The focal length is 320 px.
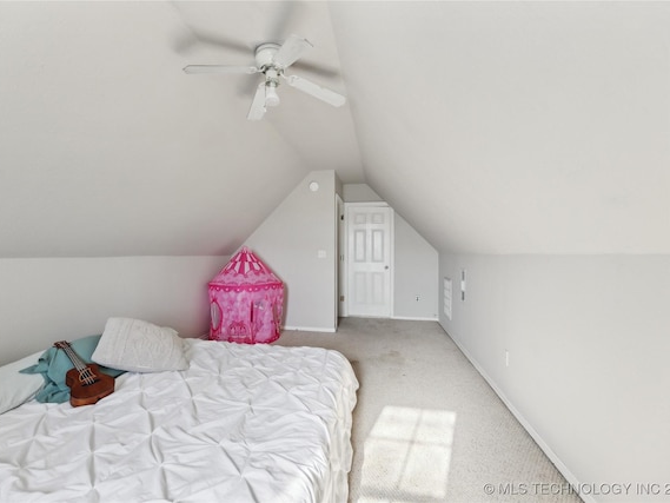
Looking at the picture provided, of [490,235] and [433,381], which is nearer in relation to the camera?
[490,235]

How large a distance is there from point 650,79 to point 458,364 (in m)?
3.00

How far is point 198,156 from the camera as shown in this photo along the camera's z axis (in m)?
2.39

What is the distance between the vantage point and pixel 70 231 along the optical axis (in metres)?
2.04

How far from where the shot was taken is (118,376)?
1808 mm

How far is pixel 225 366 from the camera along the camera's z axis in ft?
6.66

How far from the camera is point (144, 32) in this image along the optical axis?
145 centimetres

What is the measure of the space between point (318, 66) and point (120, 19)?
42.1 inches

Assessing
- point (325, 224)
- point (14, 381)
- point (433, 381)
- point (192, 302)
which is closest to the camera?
point (14, 381)

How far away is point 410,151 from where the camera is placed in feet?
7.80

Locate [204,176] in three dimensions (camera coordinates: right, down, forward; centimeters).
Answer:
(-111, -64, 265)

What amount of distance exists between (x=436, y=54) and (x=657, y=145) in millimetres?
761

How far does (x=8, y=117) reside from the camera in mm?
1289

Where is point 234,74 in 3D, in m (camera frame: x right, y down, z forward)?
(-0.63, -1.11, 1.98)

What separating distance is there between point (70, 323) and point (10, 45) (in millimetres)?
1878

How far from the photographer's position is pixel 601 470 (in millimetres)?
1444

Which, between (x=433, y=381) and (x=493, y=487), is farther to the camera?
(x=433, y=381)

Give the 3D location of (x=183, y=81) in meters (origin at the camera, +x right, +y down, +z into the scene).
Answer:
(-0.88, -0.98, 1.81)

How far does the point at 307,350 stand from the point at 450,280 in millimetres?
2673

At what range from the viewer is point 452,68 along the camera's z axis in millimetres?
1254

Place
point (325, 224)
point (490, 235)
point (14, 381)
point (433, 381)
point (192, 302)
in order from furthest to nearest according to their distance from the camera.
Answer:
point (325, 224), point (192, 302), point (433, 381), point (490, 235), point (14, 381)

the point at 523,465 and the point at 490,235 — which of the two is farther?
the point at 490,235

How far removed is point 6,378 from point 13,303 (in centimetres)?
63
